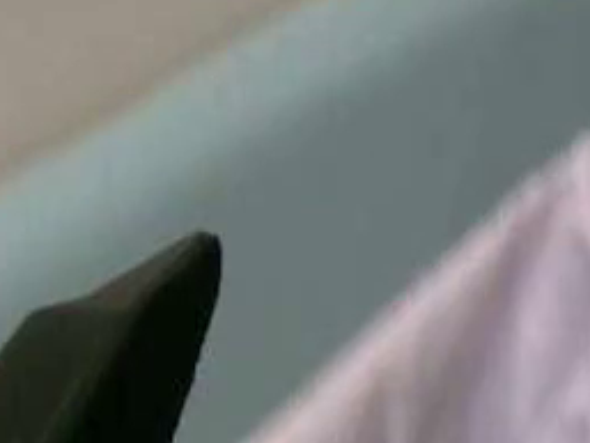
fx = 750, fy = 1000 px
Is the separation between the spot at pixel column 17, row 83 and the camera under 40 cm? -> No
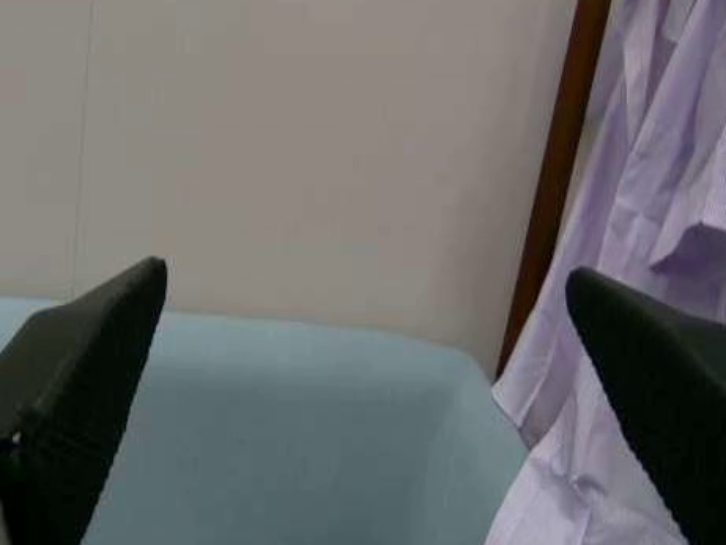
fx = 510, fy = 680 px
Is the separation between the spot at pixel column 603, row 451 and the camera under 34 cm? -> No
